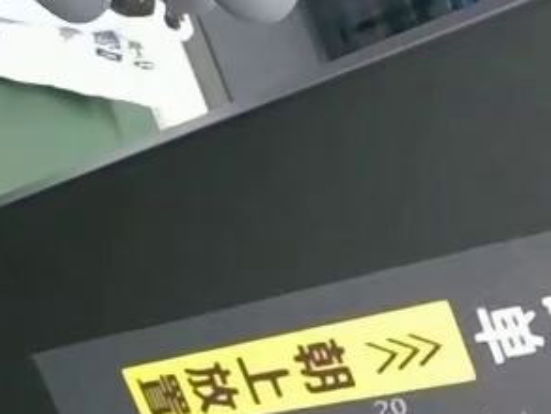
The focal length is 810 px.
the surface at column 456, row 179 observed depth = 175mm
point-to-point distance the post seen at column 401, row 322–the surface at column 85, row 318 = 78mm
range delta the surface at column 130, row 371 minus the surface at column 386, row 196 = 29mm
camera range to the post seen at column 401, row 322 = 186mm
